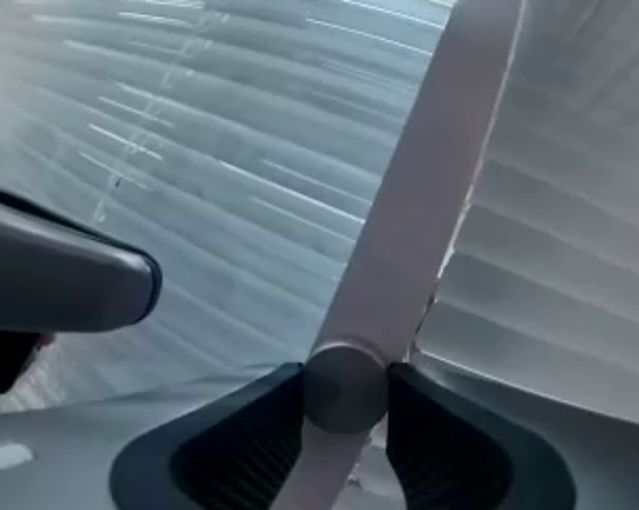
The distance between the lens and point 540,89 is 134 mm.
The real-world distance between point 559,97 and point 505,367 is approximately 146 mm.
Measured point to point, point 336,264 and point 338,144 are 62 mm apart.
The distance from the camera to point 612,15 is 124 mm.
From the viewpoint of this photo, point 591,317 is 129 mm away.
The picture puts point 336,264 at a depth of 152 mm.
